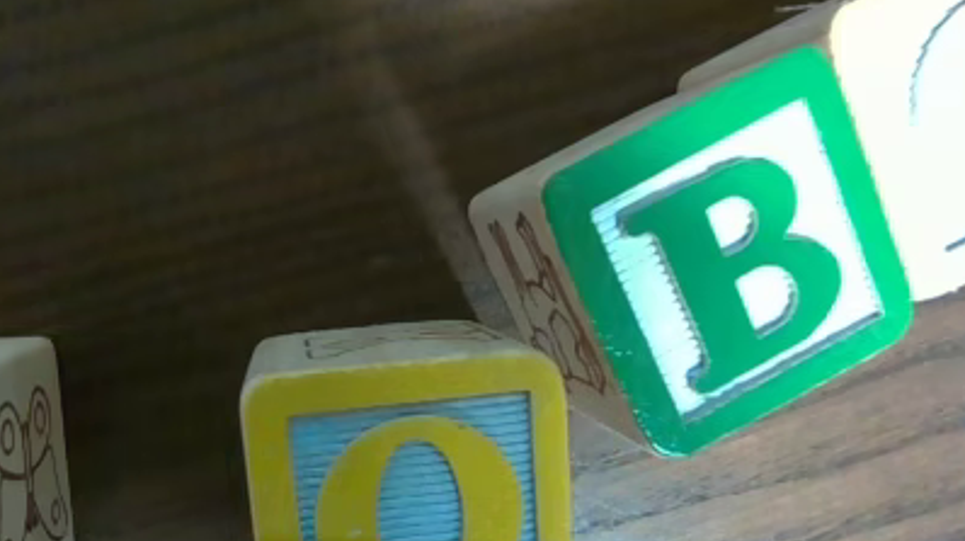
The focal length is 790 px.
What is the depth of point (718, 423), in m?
0.076
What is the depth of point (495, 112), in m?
0.098
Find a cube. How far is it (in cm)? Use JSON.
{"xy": [689, 253], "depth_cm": 7.3}
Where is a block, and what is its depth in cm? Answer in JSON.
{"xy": [406, 416], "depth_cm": 7.2}
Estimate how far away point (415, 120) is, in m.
0.097
